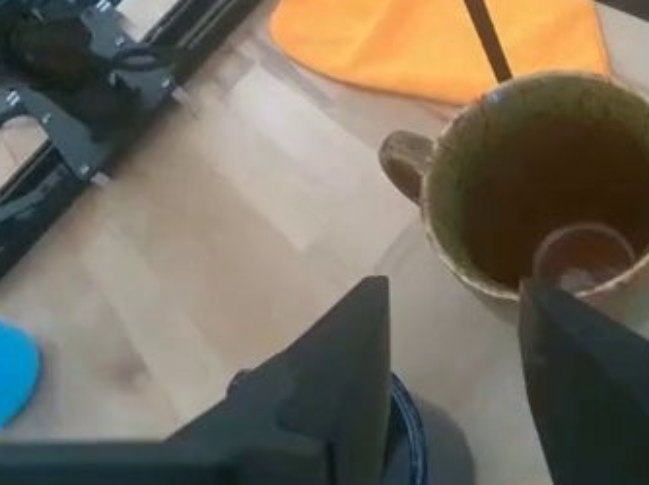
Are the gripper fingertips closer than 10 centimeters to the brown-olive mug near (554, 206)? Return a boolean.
false

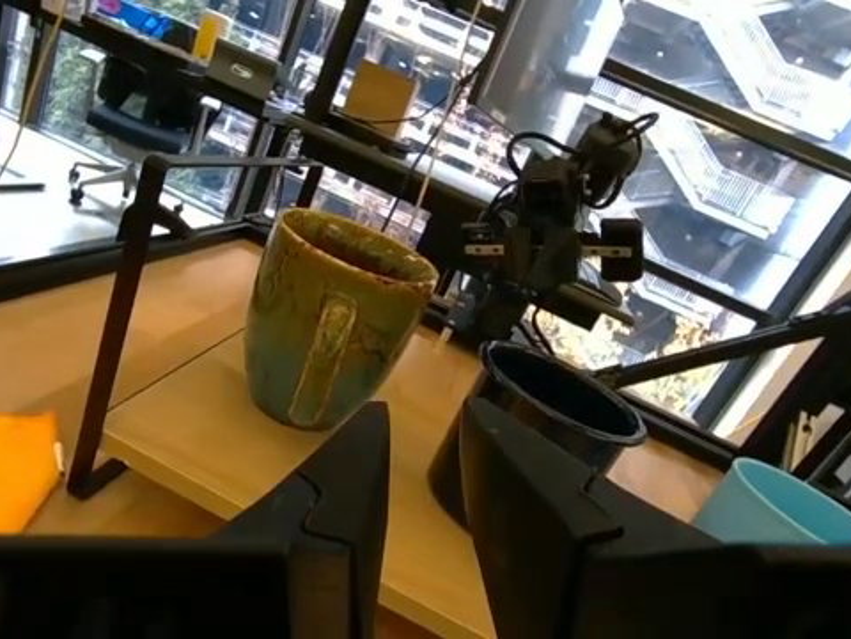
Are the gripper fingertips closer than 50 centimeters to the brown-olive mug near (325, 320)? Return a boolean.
true

